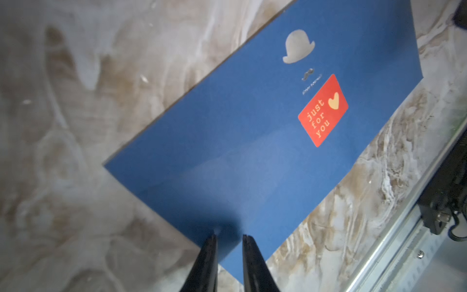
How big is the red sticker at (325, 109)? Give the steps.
Real size ≈ 3.8 cm
Edges: (307, 133), (341, 90)
Size in the image = sqrt((341 - 307)^2 + (133 - 90)^2) = 55 px
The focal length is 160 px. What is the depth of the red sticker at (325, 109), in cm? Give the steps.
Depth = focal length * real size / size in the image = 160 * 3.8 / 55 = 11.1 cm
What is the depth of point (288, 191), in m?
0.11
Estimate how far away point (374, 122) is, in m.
0.13
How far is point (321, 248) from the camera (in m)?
0.14
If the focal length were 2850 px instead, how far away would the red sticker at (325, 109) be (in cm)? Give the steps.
Depth = focal length * real size / size in the image = 2850 * 3.8 / 55 = 196.9 cm
